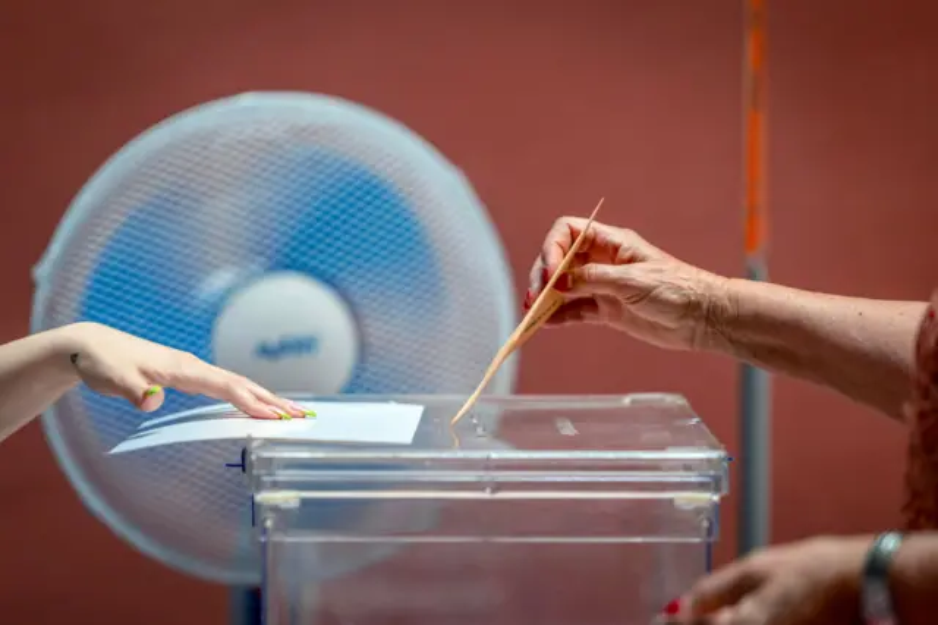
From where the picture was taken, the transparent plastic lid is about 1.30 m away.
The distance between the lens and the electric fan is 1.47 m.
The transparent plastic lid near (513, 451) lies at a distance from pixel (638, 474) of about 0.10 m.
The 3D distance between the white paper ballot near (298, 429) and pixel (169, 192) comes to 0.27 m.
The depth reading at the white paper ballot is 1.34 m.
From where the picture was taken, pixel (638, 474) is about 1.30 m away.
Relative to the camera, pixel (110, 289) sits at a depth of 1.48 m.
